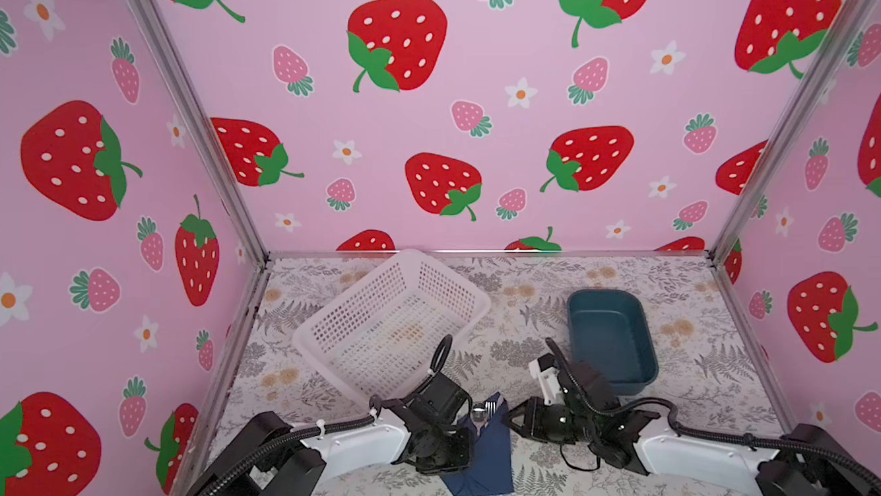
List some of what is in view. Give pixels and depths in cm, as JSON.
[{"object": "teal plastic tray", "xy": [611, 337], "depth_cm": 110.8}]
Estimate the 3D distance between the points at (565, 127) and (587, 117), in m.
0.048
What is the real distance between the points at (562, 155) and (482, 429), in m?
0.619
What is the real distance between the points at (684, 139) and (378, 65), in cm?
66.0
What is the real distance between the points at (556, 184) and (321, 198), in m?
0.560
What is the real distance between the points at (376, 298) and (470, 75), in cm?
50.8
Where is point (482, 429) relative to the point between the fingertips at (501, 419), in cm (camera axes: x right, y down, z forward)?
-3.2, 3.7, 7.3
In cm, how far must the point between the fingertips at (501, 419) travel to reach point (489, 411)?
9.6
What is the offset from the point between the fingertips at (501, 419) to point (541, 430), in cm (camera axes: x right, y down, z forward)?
5.7, -0.3, -8.6
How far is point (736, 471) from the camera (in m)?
0.512
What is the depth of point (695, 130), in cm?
102.6
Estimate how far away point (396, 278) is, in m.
1.119
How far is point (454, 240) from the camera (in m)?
1.252
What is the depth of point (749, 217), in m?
1.156
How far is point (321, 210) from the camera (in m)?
1.170
